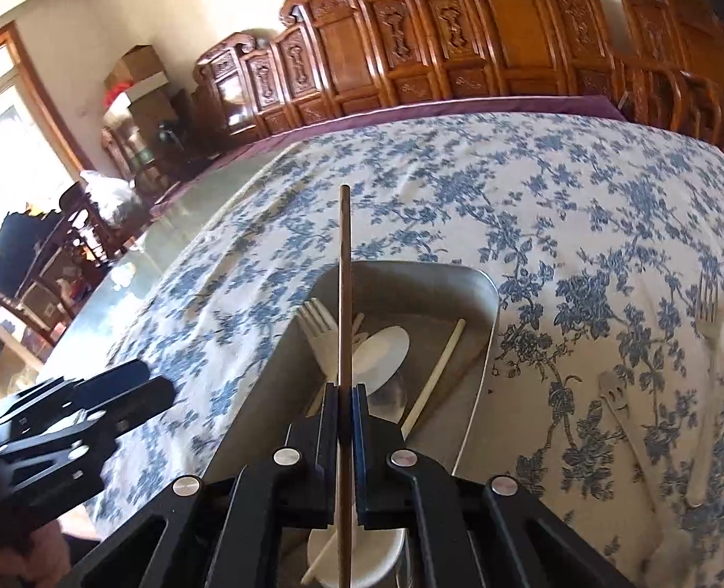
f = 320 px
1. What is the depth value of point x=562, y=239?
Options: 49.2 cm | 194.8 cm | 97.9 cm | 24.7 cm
24.7 cm
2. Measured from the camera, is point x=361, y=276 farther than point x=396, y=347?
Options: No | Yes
Yes
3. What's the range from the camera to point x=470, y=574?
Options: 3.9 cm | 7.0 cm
3.9 cm
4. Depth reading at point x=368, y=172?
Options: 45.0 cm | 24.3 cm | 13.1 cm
45.0 cm
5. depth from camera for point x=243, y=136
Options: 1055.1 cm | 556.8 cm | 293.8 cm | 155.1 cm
155.1 cm
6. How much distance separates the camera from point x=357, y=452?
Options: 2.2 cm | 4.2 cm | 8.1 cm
8.1 cm
